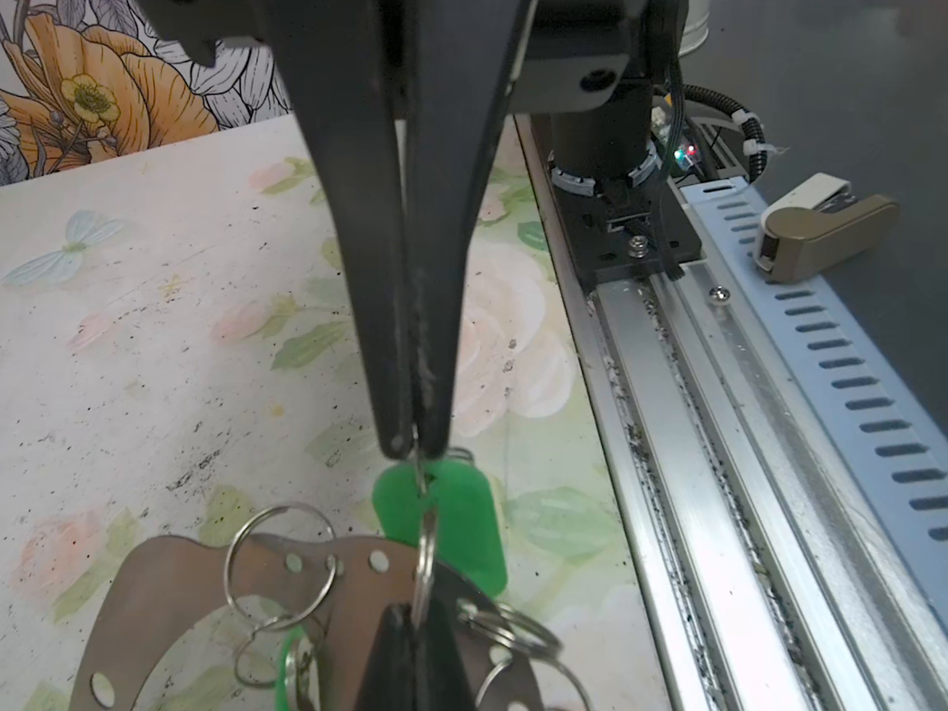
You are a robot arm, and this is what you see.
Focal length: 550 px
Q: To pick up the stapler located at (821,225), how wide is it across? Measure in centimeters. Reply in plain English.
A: The real width of the stapler located at (821,225) is roughly 4.5 cm.
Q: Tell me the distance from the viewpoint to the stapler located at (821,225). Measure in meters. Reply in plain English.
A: Seen from the camera, the stapler located at (821,225) lies at a depth of 0.282 m.
